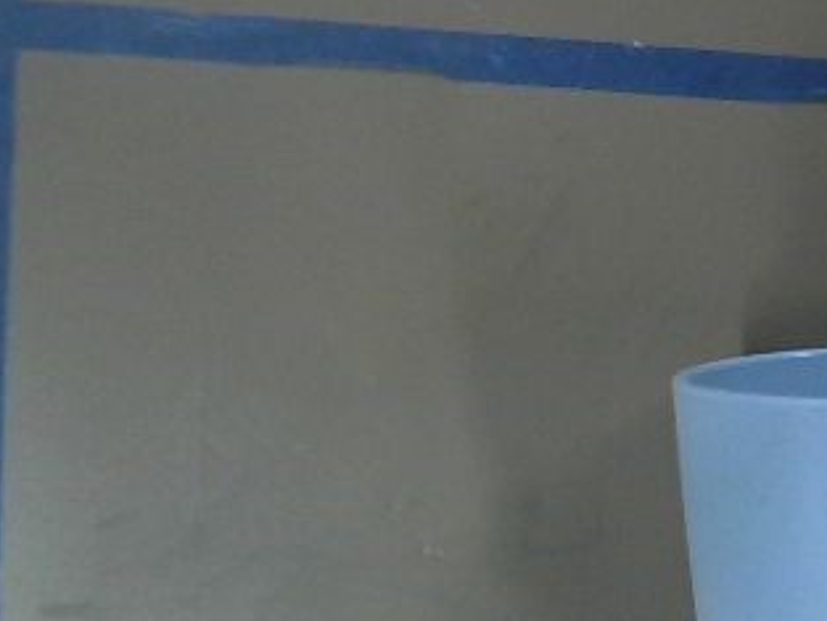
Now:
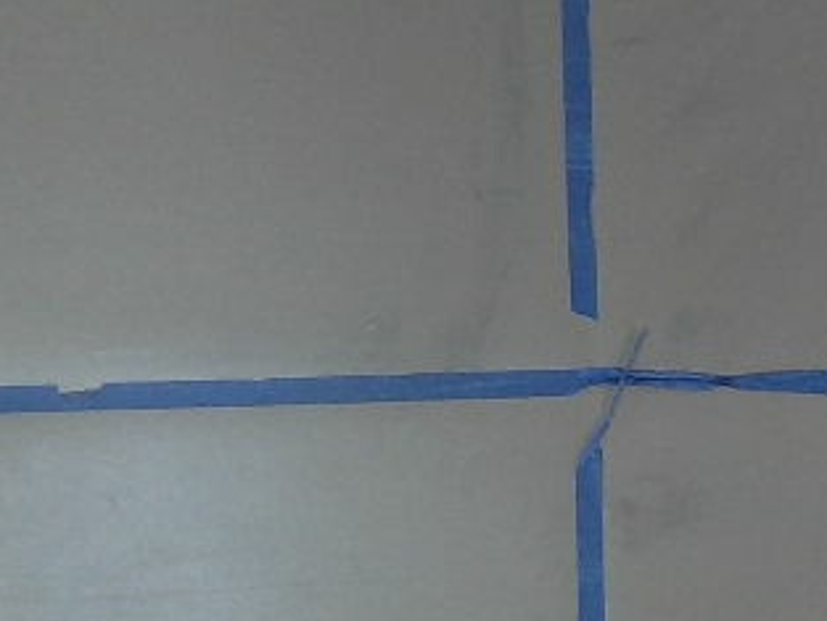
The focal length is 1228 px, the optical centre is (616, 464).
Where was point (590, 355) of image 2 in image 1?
out of view
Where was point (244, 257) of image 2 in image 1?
out of view
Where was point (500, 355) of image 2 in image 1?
out of view
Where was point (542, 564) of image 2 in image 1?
out of view
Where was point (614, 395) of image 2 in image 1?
out of view
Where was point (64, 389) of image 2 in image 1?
out of view
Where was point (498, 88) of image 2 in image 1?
out of view
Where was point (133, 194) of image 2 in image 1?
out of view
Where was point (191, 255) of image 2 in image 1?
out of view
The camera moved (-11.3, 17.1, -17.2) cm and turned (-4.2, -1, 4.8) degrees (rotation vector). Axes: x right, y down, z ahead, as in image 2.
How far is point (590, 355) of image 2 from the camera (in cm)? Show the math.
Match in image 1: out of view, so can't triangulate
Depth ≈ 44.9 cm
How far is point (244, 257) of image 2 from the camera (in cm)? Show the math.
Match in image 1: out of view, so can't triangulate
Depth ≈ 43.8 cm
